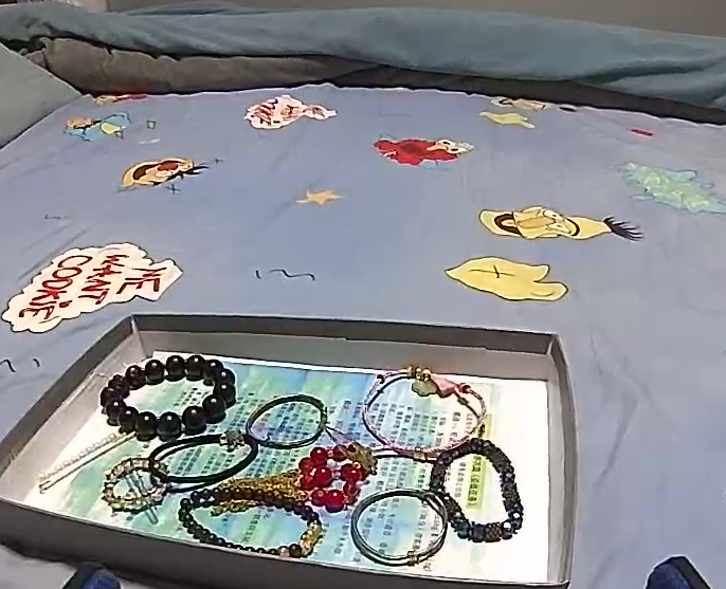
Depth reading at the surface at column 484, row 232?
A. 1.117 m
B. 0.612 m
B.

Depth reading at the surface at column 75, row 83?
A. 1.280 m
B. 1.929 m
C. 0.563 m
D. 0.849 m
A.

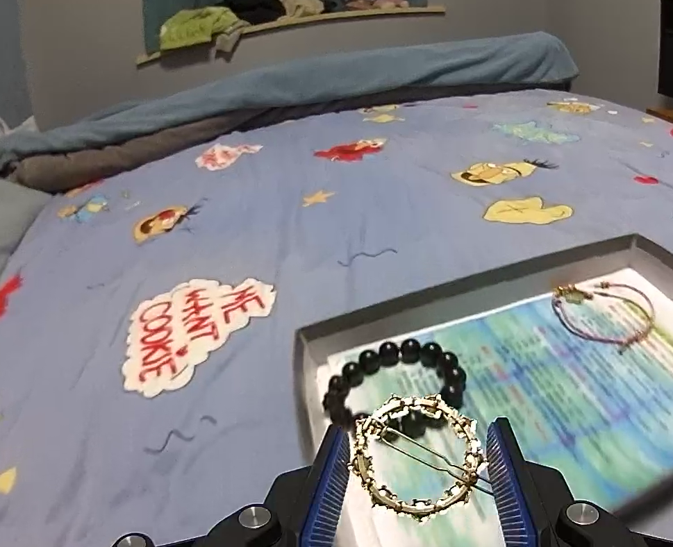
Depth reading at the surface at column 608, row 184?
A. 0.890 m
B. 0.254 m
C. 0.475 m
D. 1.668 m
C.

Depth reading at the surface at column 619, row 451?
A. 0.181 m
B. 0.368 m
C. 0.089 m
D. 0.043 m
A.

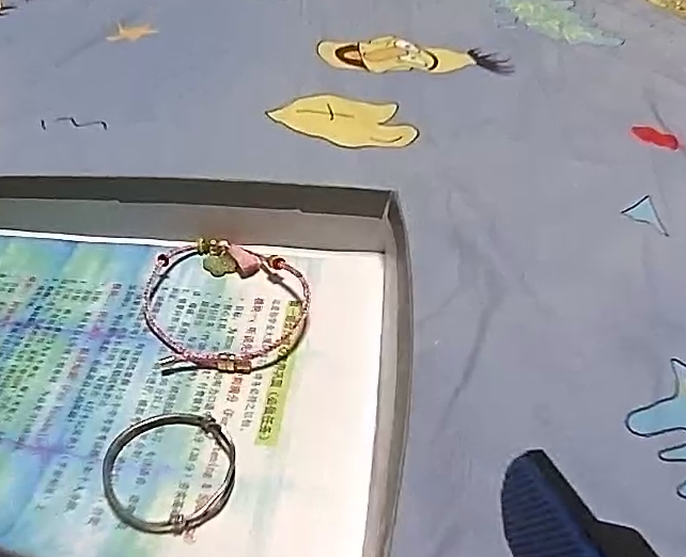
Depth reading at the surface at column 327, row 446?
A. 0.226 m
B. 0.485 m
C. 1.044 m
A.

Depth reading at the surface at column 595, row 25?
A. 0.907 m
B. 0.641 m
B.

